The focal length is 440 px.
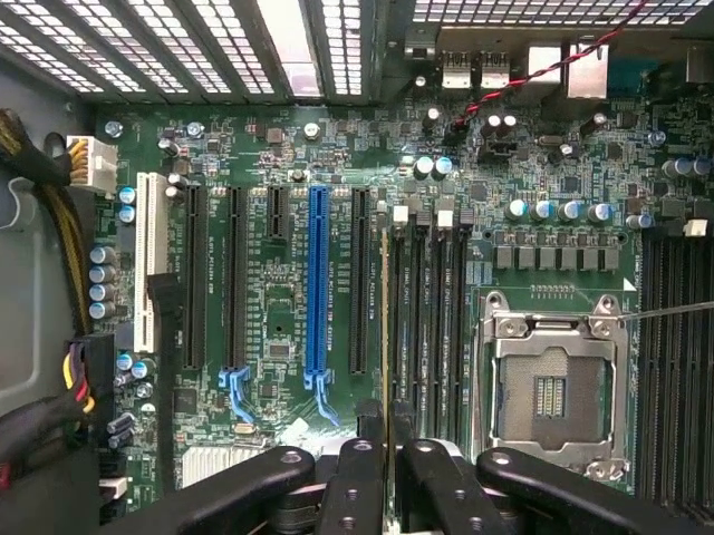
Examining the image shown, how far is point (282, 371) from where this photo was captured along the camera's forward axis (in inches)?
8.73

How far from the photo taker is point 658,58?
200 mm

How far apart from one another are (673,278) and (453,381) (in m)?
0.119

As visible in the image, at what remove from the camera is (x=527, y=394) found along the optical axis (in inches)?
8.53

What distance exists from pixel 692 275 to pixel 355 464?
20.5cm

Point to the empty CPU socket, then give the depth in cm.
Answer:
(552,386), 21.7 cm

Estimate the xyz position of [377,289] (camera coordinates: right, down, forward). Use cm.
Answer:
(1.1, 0.8, 21.8)

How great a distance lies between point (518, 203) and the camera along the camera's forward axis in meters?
0.210

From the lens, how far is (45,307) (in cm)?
20.1

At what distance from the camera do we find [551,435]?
216 mm

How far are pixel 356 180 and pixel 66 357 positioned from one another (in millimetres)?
158

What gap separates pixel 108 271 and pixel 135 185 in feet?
0.149

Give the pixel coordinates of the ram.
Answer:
[386,336]

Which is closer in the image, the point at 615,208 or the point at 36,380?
the point at 36,380

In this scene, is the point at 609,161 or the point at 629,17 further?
the point at 609,161

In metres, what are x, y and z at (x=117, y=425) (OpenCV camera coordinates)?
(-0.117, 0.075, 0.214)

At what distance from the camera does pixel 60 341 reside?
0.211m

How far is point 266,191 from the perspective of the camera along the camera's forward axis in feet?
0.724
